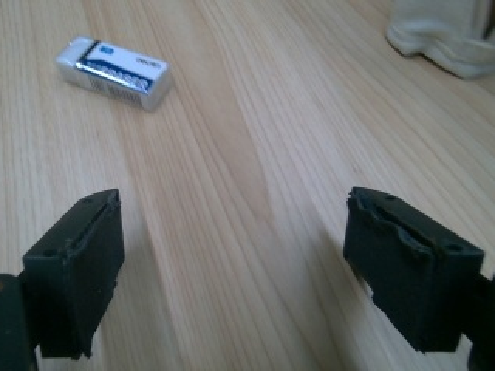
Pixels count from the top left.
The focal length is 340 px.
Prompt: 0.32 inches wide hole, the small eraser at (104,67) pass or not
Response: no

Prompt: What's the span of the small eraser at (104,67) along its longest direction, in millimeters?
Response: 44 millimeters

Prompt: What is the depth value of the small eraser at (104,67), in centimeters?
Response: 13 centimeters

